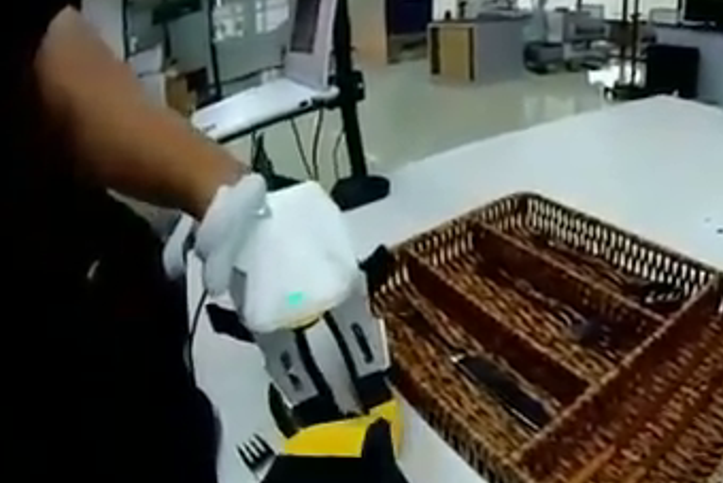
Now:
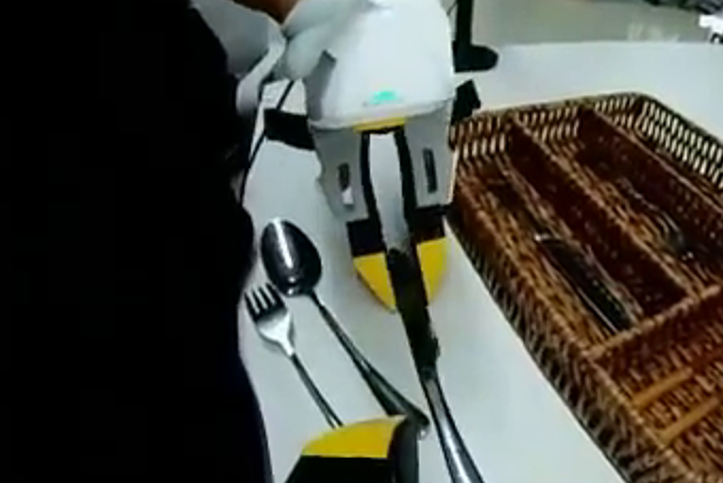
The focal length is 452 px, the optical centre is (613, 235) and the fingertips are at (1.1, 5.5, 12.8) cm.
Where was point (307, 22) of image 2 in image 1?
[213, 243]
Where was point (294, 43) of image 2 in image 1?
[208, 263]
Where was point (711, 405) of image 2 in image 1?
[639, 473]
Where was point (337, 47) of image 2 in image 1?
[243, 262]
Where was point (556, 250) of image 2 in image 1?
[473, 366]
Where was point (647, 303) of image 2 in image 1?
[562, 396]
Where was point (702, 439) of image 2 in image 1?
out of view
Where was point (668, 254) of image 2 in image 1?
[574, 343]
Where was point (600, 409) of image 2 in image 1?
out of view
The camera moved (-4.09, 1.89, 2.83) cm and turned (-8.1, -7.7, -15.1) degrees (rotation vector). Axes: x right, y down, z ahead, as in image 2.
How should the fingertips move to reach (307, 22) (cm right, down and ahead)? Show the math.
Same point in image 1: (213, 243)
Lens distortion: too large to triangulate
Depth by eye ≈ 13.6 cm
Right of the camera ≈ -12.4 cm
Down from the camera ≈ -8.6 cm
From the fingertips = (right, down, depth) - fingertips = (-12.4, -8.6, 13.6) - (1.1, 5.5, 12.8) = (-13.5, -14.1, 0.8) cm
Between the fingers? no
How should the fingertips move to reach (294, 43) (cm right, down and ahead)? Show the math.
Same point in image 1: (208, 263)
Lens distortion: too large to triangulate
Depth by eye ≈ 13.7 cm
Right of the camera ≈ -13.0 cm
Down from the camera ≈ -7.8 cm
From the fingertips = (right, down, depth) - fingertips = (-13.0, -7.8, 13.7) - (1.1, 5.5, 12.8) = (-14.1, -13.3, 0.9) cm
Between the fingers? no
